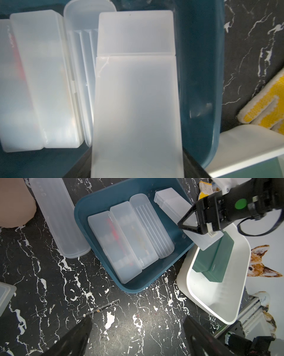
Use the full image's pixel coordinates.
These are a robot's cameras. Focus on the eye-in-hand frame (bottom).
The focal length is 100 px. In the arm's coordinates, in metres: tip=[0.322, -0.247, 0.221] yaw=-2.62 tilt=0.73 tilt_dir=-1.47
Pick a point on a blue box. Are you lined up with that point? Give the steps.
Blue box: pixel (155, 276)
Going straight down, the gripper lands at: (113, 296)
Offset right in the picture ≈ 0.091 m
Offset up in the picture ≈ 0.049 m
Picture right, in the arm's axes = (cos(yaw), sin(yaw)) = (cos(-2.62), sin(-2.62)) = (-0.867, -0.498)
Picture up, in the arm's axes = (-sin(yaw), cos(yaw)) = (0.498, -0.867)
Move = offset right * picture right + offset up * picture up = 0.091 * (-0.867, -0.498) + 0.049 * (0.498, -0.867) = (-0.054, -0.088) m
New position = tip + move = (0.322, -0.247) + (-0.054, -0.088) = (0.268, -0.335) m
Distance to move = sqrt((-0.054)^2 + (-0.088)^2) = 0.103 m
Lined up (within 0.02 m)? 0.103 >= 0.02, so no
